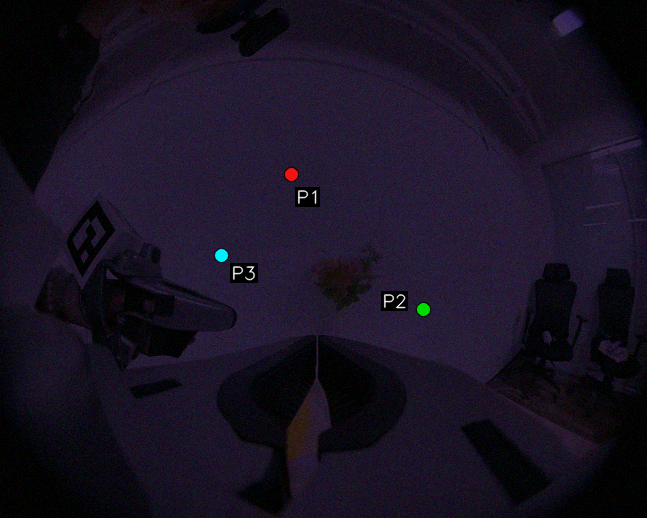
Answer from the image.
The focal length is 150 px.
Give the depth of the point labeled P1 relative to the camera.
49.2 cm.
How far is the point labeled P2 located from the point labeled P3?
78.8 cm.
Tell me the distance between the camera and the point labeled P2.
53.6 cm.
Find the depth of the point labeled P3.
46.7 cm.
